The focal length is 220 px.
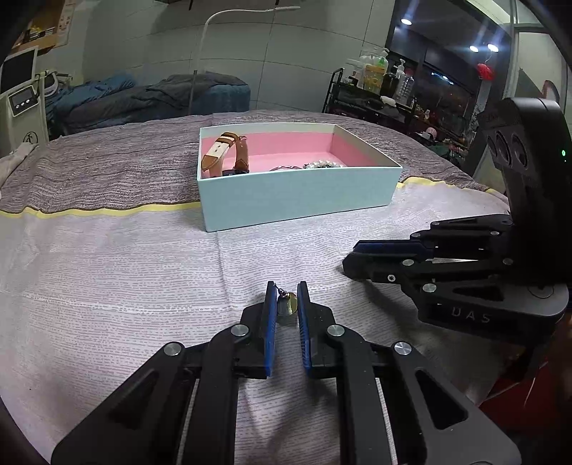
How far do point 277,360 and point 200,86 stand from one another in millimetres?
1019

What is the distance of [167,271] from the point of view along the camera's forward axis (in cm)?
13.6

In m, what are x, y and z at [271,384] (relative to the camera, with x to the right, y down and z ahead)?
(-0.007, 0.077, 0.091)

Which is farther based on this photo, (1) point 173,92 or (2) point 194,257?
(1) point 173,92

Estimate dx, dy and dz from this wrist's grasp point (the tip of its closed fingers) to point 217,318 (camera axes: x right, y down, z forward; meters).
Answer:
(-0.039, 0.016, -0.013)

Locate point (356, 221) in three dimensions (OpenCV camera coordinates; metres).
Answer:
(0.068, -0.009, 0.203)

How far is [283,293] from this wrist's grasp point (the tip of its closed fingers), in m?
0.007

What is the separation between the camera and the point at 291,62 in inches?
43.93

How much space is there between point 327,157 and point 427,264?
25.0 cm

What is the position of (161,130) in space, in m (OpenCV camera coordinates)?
(-0.255, -0.207, 0.365)

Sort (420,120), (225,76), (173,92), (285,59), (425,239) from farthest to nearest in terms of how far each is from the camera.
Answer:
(420,120)
(285,59)
(225,76)
(173,92)
(425,239)

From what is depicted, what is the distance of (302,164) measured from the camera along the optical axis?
290 millimetres

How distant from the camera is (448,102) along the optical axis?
303.0 cm

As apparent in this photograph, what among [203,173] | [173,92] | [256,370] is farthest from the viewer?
[173,92]

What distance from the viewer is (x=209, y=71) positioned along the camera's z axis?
3.988ft

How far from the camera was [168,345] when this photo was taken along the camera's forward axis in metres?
0.065

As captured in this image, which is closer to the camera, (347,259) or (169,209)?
(347,259)

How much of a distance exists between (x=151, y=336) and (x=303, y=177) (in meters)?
0.156

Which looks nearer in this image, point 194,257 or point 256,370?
point 256,370

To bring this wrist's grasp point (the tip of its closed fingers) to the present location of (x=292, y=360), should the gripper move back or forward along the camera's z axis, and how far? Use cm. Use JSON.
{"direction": "back", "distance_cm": 2.7}

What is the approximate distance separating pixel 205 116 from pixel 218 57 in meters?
1.183

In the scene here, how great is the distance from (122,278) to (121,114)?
114.4cm

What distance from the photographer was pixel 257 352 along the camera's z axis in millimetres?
71

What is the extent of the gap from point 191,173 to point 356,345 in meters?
0.257

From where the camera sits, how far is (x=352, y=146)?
275 mm

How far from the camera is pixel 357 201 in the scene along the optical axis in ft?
0.689

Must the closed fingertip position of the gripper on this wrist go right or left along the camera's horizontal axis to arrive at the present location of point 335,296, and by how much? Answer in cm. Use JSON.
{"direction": "right", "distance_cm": 3.3}
